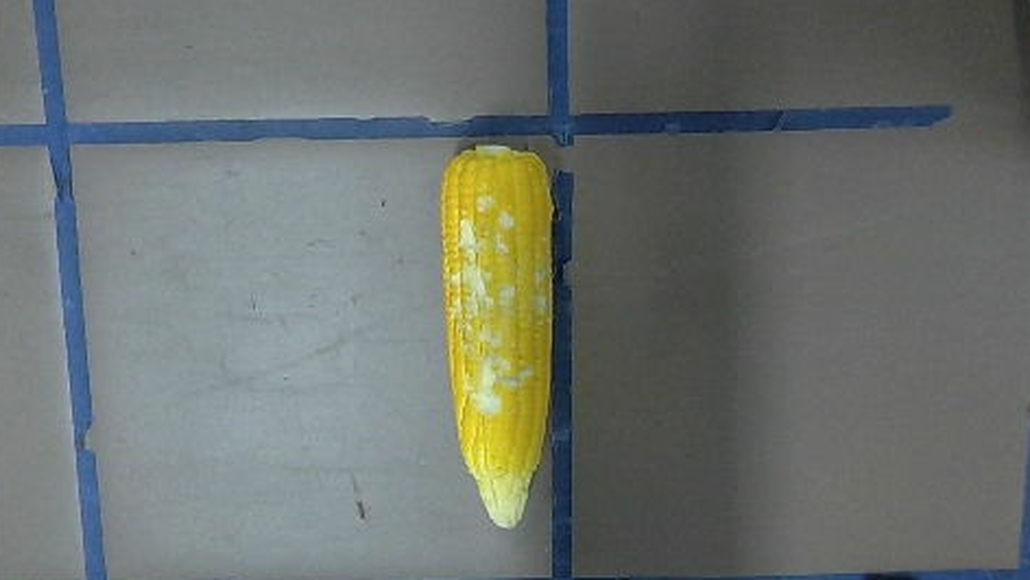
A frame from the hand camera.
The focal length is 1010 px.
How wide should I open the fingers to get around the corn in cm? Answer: Around 5 centimetres, I'd say.
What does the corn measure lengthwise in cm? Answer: That's around 18 centimetres.
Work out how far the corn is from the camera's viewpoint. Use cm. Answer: Close to 43 centimetres.
